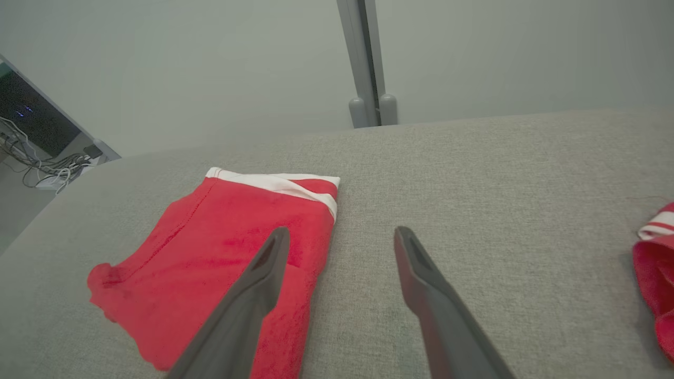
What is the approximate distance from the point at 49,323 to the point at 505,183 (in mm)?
466

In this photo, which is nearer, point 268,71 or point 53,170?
point 268,71

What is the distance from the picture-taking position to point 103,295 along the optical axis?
0.179 metres

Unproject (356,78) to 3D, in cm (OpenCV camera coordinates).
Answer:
(4.2, -29.7, 58.3)

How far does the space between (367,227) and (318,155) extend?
13.5cm

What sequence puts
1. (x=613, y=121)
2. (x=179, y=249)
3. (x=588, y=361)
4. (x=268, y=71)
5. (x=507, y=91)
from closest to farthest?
(x=588, y=361) < (x=179, y=249) < (x=613, y=121) < (x=507, y=91) < (x=268, y=71)

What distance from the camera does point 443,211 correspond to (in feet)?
0.718

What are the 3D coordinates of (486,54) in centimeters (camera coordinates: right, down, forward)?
(28.4, -29.8, 48.8)

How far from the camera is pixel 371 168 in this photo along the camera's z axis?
0.908 ft

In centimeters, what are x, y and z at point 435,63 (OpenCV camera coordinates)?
(19.8, -29.6, 52.2)

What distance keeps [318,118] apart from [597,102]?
610mm

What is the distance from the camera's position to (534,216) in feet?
0.649

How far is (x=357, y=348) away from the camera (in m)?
0.168

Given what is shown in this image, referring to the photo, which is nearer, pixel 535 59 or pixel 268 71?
pixel 535 59

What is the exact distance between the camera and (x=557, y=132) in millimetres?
258

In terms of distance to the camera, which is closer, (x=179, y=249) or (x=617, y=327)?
(x=617, y=327)

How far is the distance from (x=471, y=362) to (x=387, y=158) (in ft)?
0.806

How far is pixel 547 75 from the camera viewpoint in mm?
492

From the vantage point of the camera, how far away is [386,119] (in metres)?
0.641

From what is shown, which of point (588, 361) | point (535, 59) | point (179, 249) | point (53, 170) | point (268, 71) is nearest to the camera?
point (588, 361)

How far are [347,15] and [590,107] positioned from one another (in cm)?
53.2

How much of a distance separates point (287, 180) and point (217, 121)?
658 millimetres

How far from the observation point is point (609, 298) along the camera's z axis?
152 mm
